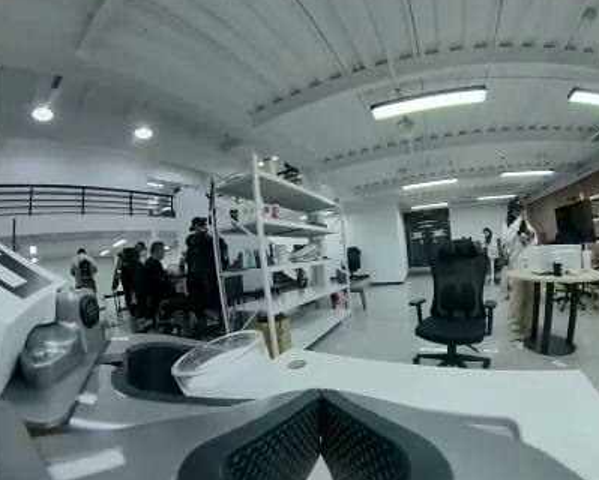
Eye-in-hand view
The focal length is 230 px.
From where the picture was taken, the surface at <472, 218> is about 3.49 metres away.
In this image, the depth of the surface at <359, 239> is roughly 4.07 metres.
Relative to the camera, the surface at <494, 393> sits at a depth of 0.19 metres.
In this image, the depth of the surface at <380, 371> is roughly 0.33 metres.
